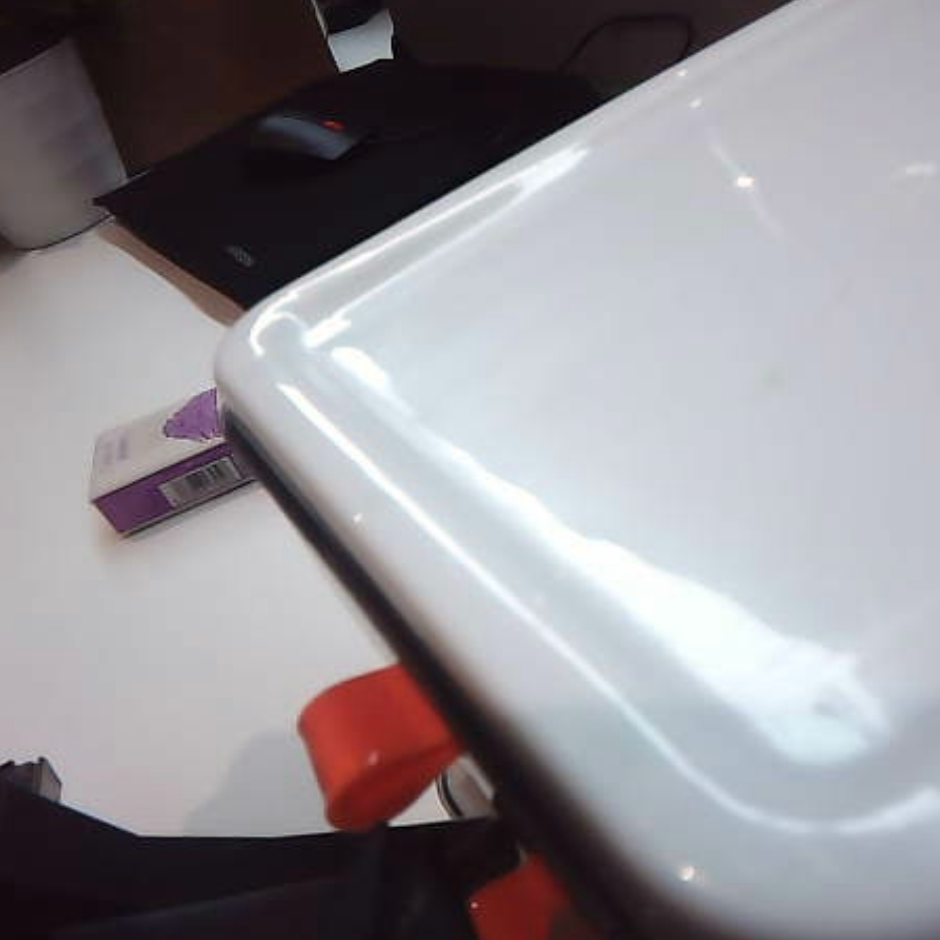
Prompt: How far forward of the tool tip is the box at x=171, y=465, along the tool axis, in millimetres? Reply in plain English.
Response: Along the gripper's pointing direction, the box at x=171, y=465 lies ahead of the fingertips by 282 millimetres.

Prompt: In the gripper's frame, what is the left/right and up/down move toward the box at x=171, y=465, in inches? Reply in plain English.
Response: Aligning the claw with the box at x=171, y=465 in the gripper's own frame takes 5.2 inches to the left and 4.6 inches down.

